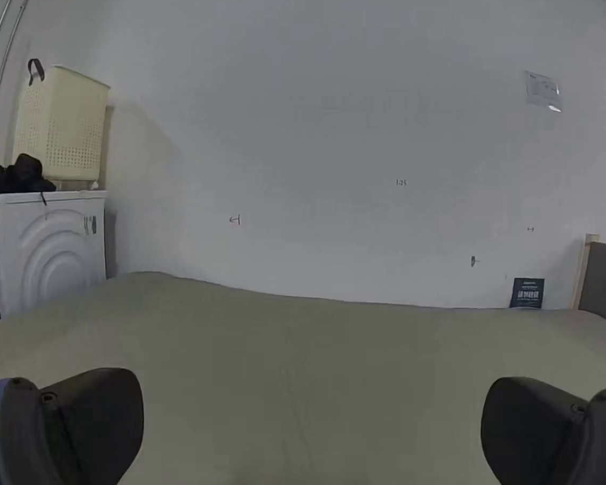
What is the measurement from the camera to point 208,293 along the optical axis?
3.468ft

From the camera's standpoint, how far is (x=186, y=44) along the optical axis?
1127mm

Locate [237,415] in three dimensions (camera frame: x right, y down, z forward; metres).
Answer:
(-0.109, 0.284, 0.443)

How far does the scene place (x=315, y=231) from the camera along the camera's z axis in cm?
115.7

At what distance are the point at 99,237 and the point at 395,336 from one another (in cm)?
121.4

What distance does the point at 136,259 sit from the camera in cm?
127.9

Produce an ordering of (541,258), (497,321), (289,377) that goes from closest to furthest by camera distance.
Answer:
(289,377) < (497,321) < (541,258)

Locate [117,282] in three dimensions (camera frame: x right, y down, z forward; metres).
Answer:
(-0.714, 0.158, 1.028)

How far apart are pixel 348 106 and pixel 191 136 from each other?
65.5 centimetres

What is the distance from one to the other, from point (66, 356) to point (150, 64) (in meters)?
1.287

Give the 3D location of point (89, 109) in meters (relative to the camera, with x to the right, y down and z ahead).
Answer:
(-0.934, -0.567, 1.029)

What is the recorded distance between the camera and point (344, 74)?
1068 millimetres

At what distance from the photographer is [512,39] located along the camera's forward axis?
37.02 inches

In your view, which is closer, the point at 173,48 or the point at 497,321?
the point at 497,321

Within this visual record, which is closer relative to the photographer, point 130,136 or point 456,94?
point 456,94

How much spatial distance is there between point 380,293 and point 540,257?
0.740 m

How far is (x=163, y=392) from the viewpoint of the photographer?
467 millimetres

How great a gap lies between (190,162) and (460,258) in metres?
1.172

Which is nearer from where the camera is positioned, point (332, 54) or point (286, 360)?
point (286, 360)

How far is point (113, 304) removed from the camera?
2.688ft

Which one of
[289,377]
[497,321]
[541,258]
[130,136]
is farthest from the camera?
[130,136]

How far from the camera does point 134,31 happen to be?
1.143m

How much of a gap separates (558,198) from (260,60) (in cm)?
142.3
